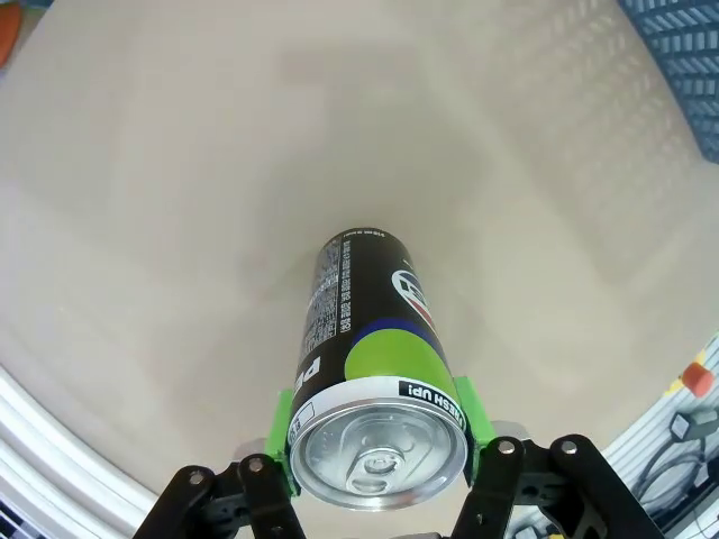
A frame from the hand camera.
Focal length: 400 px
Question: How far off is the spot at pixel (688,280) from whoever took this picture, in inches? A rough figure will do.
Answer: 11 inches

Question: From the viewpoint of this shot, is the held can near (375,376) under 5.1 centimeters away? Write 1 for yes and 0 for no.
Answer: 0

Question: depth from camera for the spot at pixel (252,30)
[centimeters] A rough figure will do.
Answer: 19 centimeters

